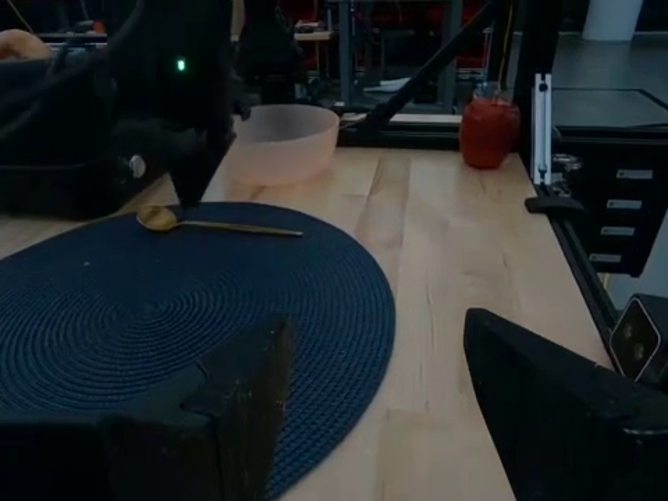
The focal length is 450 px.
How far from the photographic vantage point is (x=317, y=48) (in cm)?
267.4

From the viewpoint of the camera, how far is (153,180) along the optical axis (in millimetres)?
593

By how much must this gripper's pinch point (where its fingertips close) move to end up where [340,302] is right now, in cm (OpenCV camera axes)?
(-0.7, 2.2, 25.6)

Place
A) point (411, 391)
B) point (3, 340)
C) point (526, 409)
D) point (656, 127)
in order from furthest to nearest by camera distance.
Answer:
point (656, 127) > point (3, 340) > point (411, 391) > point (526, 409)

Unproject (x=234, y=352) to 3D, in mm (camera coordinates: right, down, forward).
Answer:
(-18, 18, 80)

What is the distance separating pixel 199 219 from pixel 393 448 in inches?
13.27

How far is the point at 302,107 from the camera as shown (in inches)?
25.41

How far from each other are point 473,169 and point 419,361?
0.37m

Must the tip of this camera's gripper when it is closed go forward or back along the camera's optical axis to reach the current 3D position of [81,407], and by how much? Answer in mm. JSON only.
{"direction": "forward", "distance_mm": 175}

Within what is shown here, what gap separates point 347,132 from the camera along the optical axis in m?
0.68

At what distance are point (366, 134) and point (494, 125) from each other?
19.1 centimetres

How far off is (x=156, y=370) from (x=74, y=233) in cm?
24.9

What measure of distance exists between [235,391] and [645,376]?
0.923 ft

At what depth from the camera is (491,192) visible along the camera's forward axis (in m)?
0.53

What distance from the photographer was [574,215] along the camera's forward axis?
0.48m

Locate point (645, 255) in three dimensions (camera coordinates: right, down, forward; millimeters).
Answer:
(478, 7, 675)

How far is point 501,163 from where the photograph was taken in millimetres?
610

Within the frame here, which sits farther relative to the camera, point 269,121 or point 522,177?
point 269,121

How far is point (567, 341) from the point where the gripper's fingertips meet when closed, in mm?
267

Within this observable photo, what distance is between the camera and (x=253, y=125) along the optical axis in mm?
663

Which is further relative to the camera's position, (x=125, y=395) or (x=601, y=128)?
(x=601, y=128)

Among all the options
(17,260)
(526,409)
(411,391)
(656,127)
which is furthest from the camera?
(656,127)

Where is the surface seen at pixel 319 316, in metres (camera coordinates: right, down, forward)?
(-0.011, 0.052, 0.352)

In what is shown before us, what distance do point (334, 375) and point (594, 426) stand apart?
0.817ft

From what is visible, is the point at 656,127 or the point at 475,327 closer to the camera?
the point at 475,327

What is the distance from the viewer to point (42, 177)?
49.5cm

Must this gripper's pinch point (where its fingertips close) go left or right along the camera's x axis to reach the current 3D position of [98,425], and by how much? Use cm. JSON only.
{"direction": "left", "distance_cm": 3.1}
